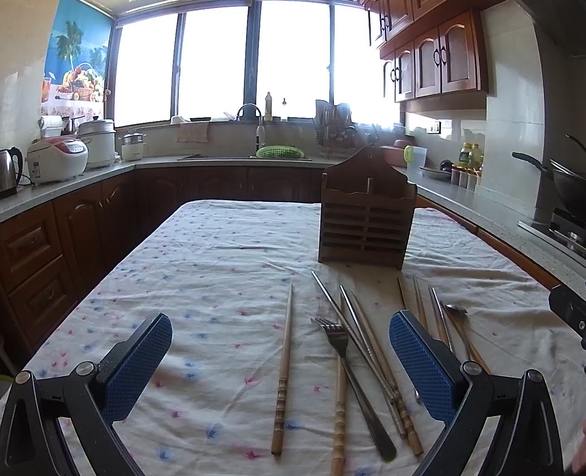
**Question:** how far away is the point at <276, 167> from the camera in this shot
a: 1.4 metres
b: 0.8 metres
**Answer:** a

**Question:** If I'm looking through this camera, how far away is the point at <368, 128>?
a: 1.2 metres
b: 1.7 metres
**Answer:** b

**Question:** what is distance of the point at <156, 55> to the camera
a: 1.7 metres
b: 1.1 metres
**Answer:** a

**Question:** How far away does the point at <455, 51> sit from the point where this was shot?
a: 0.8 metres
b: 5.7 metres
c: 3.0 metres
d: 1.6 metres
**Answer:** a

**Question:** As seen in the photo, which lies farther from the camera: the point at <374, 346> or the point at <392, 98>?
a: the point at <392, 98>
b: the point at <374, 346>
**Answer:** a

**Question:** Can you tell if the point at <176, 335> is more than 0.17 metres away from the camera?
a: No
b: Yes
**Answer:** b

